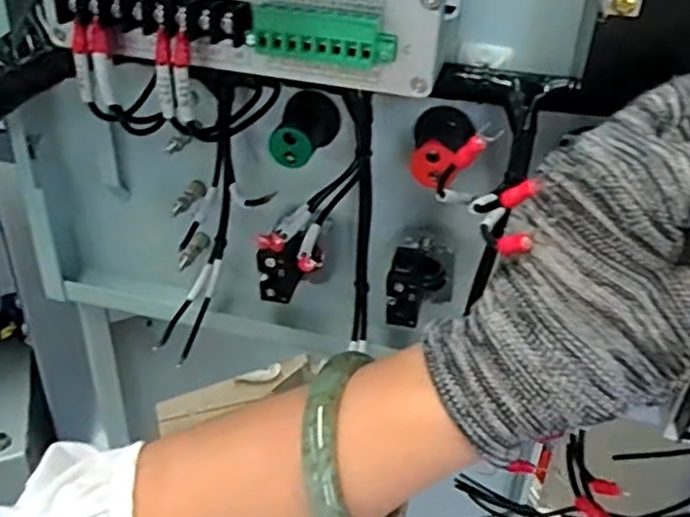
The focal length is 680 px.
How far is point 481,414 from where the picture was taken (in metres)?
0.215

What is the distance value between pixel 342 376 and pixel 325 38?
0.394ft

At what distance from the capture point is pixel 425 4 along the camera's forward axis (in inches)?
8.38

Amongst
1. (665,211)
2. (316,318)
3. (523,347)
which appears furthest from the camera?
(316,318)

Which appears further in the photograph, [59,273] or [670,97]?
[59,273]

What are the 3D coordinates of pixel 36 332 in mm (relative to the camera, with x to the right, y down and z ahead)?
(-212, 50, 479)

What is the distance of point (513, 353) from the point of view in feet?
0.691

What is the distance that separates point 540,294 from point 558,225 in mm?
22

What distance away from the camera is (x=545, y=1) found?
10.69 inches

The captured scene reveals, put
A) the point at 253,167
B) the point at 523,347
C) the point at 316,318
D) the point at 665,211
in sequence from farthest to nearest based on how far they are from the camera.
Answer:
the point at 316,318, the point at 253,167, the point at 523,347, the point at 665,211

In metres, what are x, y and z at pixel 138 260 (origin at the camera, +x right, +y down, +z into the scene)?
(-0.120, 0.000, 0.398)

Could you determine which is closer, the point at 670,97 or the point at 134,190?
the point at 670,97

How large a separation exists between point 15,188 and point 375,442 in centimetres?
26.4

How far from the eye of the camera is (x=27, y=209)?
37.8 centimetres

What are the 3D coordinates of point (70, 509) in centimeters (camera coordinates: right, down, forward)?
(-9.7, 8.9, 25.3)

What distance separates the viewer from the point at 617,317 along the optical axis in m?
0.190

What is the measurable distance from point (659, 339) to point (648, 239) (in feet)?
0.094

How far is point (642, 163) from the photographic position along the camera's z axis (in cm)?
18.6

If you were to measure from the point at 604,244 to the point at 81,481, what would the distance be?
0.204 metres

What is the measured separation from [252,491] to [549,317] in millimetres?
123

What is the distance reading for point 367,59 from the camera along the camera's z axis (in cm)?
21.8

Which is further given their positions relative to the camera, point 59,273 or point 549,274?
point 59,273

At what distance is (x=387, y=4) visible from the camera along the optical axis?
21.5cm
